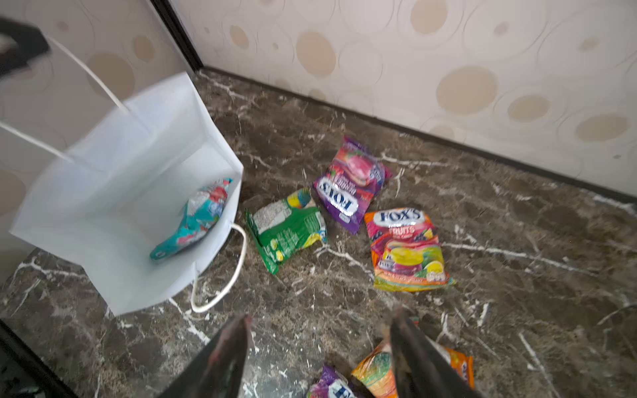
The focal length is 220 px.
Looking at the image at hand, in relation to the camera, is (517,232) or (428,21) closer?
(428,21)

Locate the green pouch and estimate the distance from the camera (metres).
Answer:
(287, 229), 0.415 metres

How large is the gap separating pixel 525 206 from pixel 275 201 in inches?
19.92

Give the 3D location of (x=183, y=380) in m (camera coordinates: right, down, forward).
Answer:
(-0.036, 0.046, 0.060)

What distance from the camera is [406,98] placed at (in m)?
0.515

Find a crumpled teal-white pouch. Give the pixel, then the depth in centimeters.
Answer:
(196, 217), 31.5 centimeters

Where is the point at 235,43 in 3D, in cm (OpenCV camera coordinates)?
(-22.4, -39.5, 61.1)

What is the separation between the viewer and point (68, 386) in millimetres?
379

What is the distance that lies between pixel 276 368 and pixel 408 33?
0.595 metres

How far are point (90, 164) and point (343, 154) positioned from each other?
375 millimetres

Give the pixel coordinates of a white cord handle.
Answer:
(102, 84)

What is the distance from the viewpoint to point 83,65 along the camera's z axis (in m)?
0.506

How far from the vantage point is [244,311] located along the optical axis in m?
0.403

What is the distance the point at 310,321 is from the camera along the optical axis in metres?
0.388

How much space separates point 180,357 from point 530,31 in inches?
29.23

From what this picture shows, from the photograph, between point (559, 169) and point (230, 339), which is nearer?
point (230, 339)

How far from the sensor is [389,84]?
50.7 cm

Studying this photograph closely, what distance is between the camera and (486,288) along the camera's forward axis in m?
0.386

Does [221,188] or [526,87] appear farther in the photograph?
[526,87]

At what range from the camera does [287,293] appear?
0.410m
